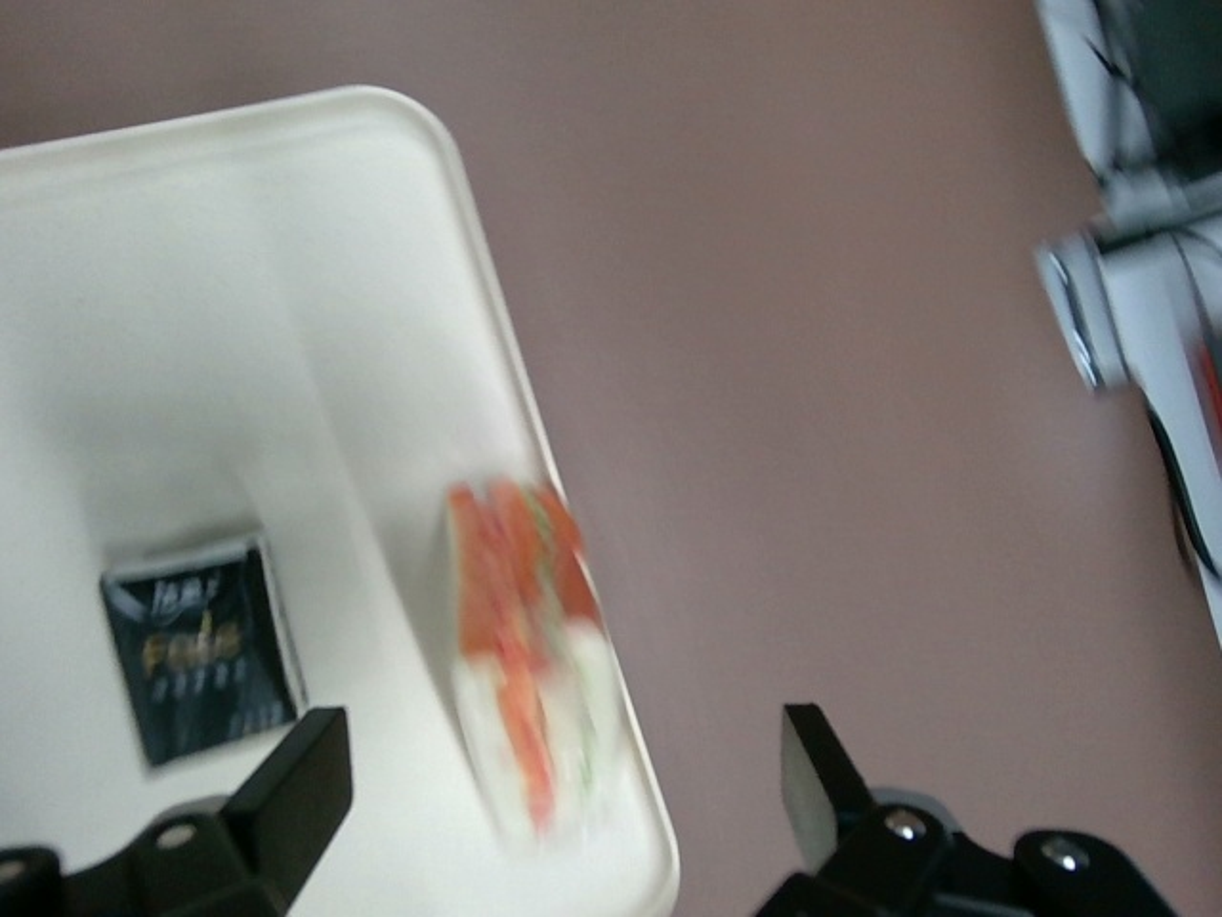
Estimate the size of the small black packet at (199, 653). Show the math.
True span ≈ 6.8 cm
Endpoints: (178, 566), (223, 745)
Span in pixels = √((223 − 178)² + (745 − 566)²) = 185 px
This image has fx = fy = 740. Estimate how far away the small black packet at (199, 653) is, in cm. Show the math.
Distance from the camera = focal length × true span / span in pixels = 740 × 6.8 / 185 = 27.2 cm
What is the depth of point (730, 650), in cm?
34.9
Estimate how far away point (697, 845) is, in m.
0.342
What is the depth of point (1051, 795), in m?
0.392
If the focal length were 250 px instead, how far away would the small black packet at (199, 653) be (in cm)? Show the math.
Distance from the camera = focal length × true span / span in pixels = 250 × 6.8 / 185 = 9.2 cm
